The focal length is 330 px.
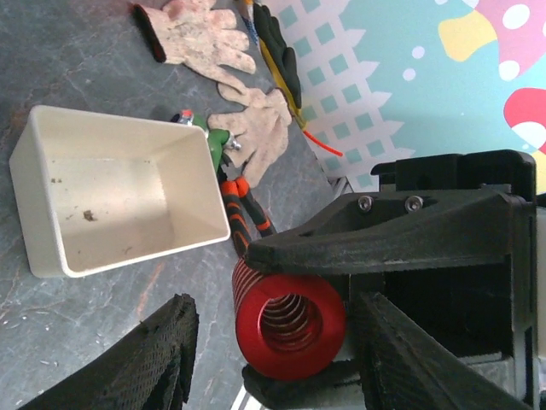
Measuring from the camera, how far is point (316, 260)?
0.087 meters

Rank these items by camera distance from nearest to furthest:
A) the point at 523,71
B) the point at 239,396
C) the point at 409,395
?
1. the point at 409,395
2. the point at 239,396
3. the point at 523,71

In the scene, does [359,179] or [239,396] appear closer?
[239,396]

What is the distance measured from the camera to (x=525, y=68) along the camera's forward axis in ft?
1.780

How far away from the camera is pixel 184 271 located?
13.57 inches

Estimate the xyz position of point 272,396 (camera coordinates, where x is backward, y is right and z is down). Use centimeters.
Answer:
(-8.7, -0.1, 5.0)

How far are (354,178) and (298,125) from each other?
0.648 feet

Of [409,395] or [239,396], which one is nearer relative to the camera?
[409,395]

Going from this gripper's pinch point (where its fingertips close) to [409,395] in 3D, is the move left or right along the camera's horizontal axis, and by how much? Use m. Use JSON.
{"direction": "right", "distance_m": 0.025}

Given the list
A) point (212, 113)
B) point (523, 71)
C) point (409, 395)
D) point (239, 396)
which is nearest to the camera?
point (409, 395)

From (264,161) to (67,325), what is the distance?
34.3 centimetres

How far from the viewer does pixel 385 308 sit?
8.3 cm

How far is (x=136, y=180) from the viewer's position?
1.066 ft

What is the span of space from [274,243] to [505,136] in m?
0.674

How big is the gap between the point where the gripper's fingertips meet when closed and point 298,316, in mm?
6

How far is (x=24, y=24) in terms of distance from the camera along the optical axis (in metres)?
0.283

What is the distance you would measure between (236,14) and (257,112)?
194 mm

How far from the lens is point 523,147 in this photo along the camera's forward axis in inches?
23.63

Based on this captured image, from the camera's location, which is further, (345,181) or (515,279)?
(345,181)

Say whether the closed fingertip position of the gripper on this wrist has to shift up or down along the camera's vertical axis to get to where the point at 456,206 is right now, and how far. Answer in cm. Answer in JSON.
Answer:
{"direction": "up", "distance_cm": 3.4}

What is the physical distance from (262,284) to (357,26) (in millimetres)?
642

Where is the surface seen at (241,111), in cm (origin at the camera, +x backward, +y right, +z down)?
(-50.6, -5.6, -14.7)

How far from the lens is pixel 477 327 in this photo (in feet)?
0.356

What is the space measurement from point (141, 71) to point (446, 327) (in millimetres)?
385

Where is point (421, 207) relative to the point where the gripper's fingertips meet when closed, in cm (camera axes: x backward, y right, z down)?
(-1.3, 4.6, -3.4)

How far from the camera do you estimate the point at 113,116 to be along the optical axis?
9.63 inches

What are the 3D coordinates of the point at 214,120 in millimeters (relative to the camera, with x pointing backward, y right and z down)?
(-444, -85, -117)
